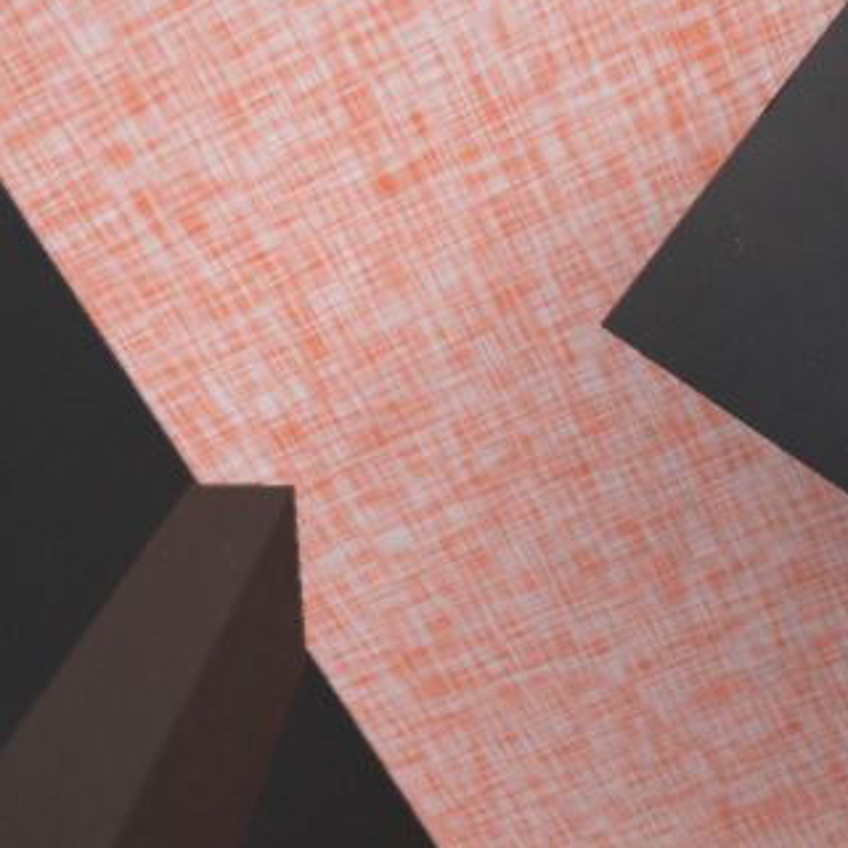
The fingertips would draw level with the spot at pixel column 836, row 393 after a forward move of 14.7 centimeters.
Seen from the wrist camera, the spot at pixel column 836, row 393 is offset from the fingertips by 6.2 centimeters right.
